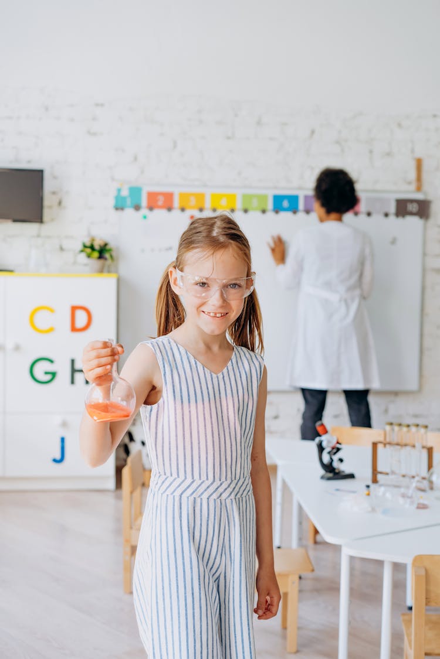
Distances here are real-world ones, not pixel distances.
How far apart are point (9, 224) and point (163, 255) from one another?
39.9 inches

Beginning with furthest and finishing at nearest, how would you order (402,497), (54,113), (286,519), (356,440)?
(54,113), (286,519), (356,440), (402,497)

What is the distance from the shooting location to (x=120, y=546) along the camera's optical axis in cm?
350

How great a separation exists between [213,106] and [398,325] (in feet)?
6.35

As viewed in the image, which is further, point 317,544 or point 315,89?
point 315,89

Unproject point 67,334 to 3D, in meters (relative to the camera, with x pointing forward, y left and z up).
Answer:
(4.35, 0.91, -0.03)

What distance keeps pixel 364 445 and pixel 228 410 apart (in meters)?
1.91

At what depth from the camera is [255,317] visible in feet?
5.25

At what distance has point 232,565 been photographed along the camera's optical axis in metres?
1.34

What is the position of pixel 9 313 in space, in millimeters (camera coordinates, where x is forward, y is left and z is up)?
(4320, 1246, 94)

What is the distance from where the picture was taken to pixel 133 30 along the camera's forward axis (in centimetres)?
476

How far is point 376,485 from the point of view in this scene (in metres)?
2.51

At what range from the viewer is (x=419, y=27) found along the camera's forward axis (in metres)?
4.94

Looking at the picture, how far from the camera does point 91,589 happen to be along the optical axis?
117 inches

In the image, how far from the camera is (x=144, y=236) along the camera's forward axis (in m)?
4.79

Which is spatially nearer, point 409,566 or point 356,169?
point 409,566

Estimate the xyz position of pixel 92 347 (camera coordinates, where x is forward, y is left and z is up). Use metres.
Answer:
(1.18, 0.21, -0.03)

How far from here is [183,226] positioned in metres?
4.81

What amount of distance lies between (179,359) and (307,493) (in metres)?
1.17

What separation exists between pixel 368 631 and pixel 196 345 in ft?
5.55

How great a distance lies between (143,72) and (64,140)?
0.69m

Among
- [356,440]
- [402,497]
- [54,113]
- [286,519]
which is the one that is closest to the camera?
[402,497]
